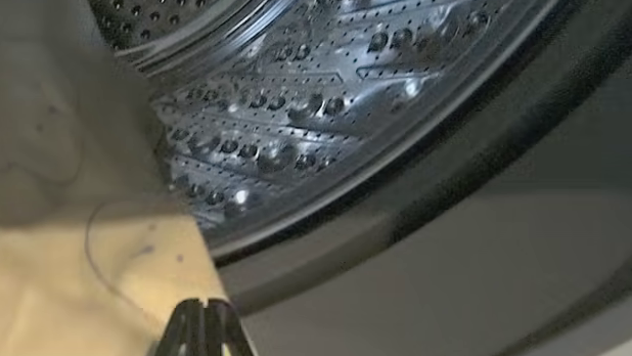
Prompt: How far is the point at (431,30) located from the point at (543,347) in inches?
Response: 8.9

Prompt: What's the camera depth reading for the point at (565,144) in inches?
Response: 5.9

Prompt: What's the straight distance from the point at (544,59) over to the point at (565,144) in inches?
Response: 1.0

